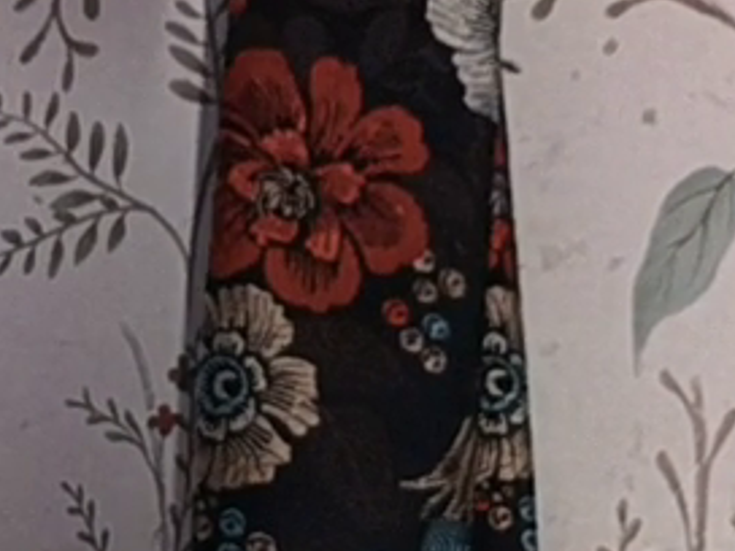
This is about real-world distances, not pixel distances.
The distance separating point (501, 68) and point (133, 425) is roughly 6.4 centimetres.
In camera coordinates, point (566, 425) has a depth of 10.5 centimetres.
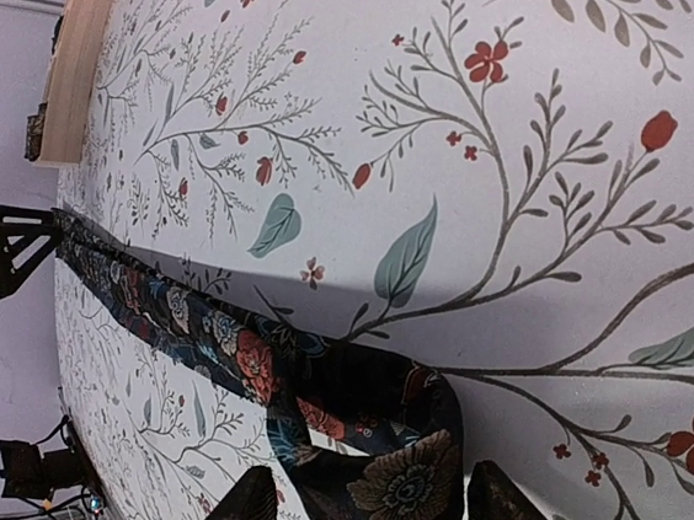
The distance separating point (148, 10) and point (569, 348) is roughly 39.1 centimetres.
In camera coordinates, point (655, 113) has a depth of 7.0 centimetres.
